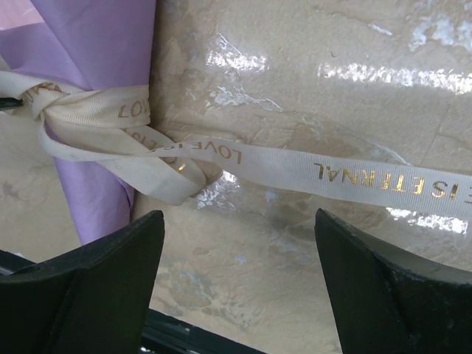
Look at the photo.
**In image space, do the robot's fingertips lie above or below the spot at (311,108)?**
below

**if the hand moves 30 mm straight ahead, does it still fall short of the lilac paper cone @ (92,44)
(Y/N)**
Y

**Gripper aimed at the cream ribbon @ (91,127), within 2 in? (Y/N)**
N

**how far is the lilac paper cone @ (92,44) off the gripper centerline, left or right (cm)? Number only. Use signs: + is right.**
-7.5

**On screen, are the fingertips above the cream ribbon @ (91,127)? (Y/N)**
N

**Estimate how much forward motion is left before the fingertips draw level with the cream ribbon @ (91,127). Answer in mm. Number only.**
47

